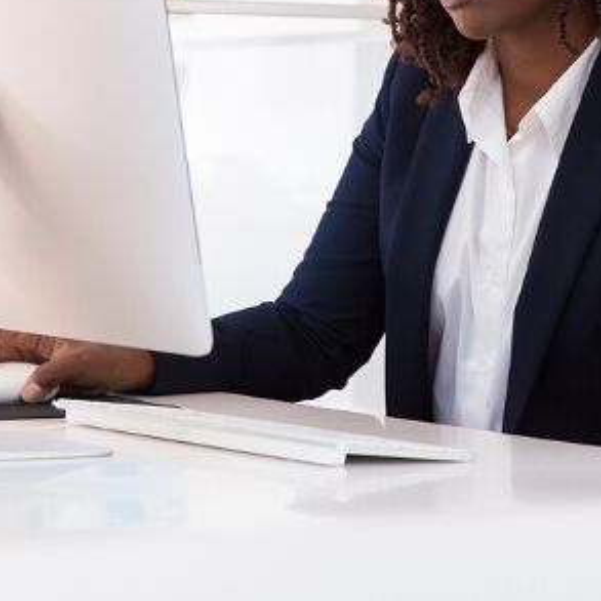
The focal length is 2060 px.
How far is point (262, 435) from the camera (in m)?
1.374
